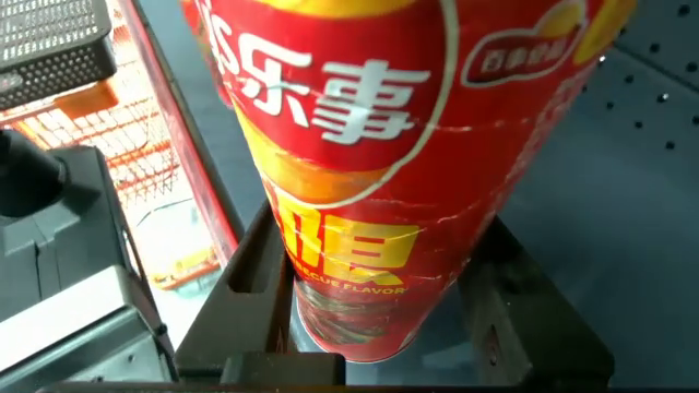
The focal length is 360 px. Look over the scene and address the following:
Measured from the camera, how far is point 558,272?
9.10 inches

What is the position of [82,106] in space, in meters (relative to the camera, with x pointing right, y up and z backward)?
(-0.434, 0.148, -0.574)

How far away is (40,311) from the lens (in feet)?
1.124

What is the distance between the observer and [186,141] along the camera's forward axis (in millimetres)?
300

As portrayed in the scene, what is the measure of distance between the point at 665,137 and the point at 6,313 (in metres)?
0.593

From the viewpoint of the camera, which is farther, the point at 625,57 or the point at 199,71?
the point at 199,71

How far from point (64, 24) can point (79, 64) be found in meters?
0.068

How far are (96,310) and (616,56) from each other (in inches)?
19.68

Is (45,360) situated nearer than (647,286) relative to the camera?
No

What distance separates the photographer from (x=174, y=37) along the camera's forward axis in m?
0.412

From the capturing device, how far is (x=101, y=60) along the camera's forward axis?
1.745 feet

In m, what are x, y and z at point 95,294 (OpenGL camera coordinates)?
(-0.252, -0.097, -0.350)

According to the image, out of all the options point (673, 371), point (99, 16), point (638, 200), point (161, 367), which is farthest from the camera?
point (99, 16)

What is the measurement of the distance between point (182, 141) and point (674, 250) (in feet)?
1.246

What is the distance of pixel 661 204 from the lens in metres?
0.258

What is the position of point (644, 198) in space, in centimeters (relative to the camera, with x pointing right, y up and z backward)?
(22.2, -0.1, -26.3)

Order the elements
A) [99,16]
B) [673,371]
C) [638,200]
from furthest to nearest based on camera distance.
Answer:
[99,16] → [638,200] → [673,371]

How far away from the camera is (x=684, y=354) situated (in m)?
0.205

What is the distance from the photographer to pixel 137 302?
1.173 feet

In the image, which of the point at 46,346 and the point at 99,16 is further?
the point at 99,16

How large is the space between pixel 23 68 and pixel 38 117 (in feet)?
0.256

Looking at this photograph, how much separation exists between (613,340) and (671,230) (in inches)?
4.08

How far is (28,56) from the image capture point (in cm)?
49.7
